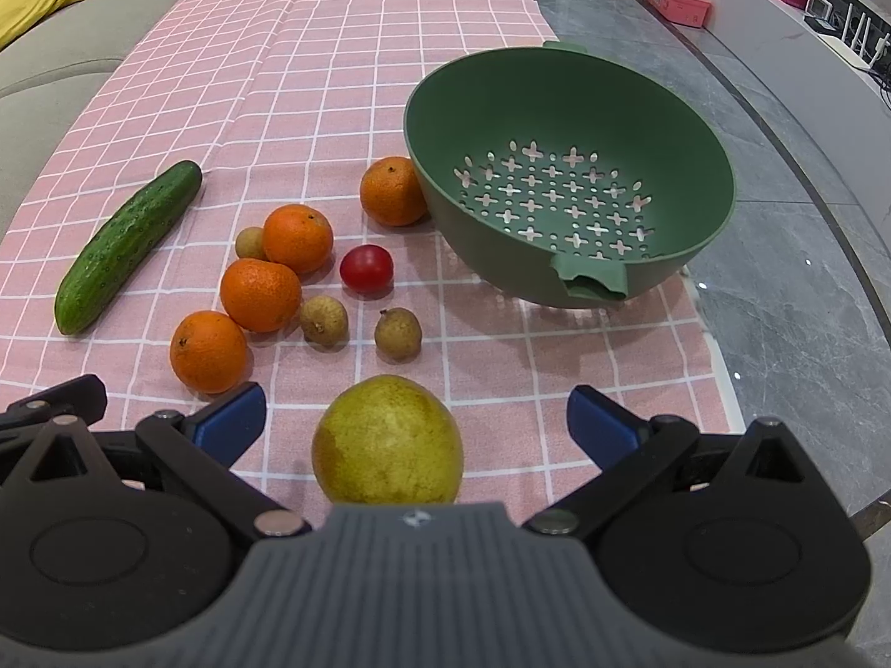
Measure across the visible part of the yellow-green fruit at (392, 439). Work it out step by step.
Physical size ≈ 5.8 cm
Endpoints: (313, 439), (460, 439)
Size in pixels = 460 - 313 = 147 px
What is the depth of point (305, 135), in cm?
37.1
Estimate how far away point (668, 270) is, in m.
0.200
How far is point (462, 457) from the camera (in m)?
0.179
